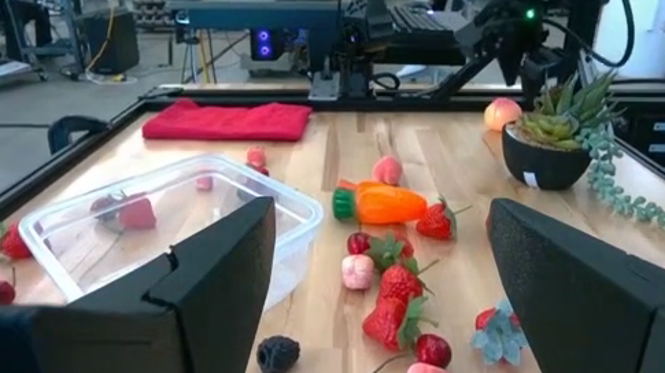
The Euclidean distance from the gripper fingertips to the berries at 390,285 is 8.8 inches.
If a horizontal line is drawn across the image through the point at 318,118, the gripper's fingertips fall below it.
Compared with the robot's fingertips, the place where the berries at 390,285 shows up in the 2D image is lower.
